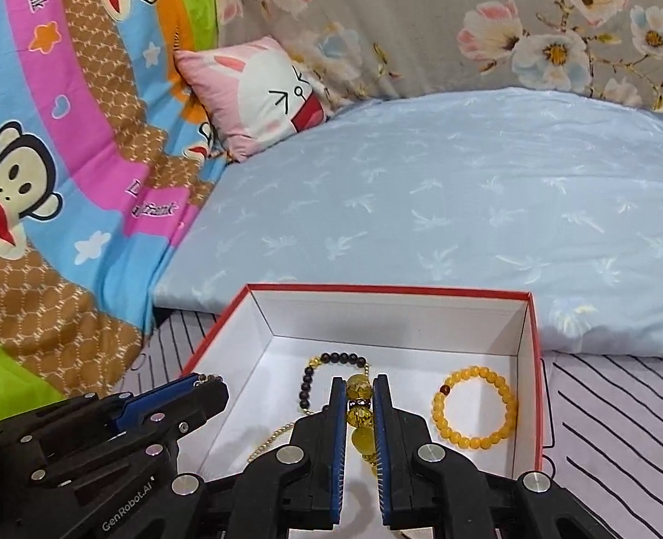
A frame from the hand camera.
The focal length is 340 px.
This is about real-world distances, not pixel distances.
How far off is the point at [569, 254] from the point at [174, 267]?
about 462 millimeters
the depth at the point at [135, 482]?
about 70 millimeters
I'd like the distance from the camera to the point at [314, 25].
about 807 millimeters
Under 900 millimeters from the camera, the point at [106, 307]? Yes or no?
yes
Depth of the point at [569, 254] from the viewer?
about 257 millimeters
